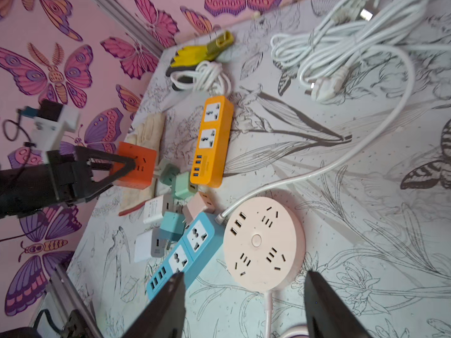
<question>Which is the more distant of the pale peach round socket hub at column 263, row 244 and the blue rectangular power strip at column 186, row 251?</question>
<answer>the blue rectangular power strip</answer>
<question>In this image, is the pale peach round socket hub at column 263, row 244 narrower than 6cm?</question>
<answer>nope</answer>
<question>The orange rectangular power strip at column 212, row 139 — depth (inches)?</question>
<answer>14.9in</answer>
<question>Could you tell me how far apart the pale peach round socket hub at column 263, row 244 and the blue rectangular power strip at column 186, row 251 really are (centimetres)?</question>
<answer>13.7cm</answer>
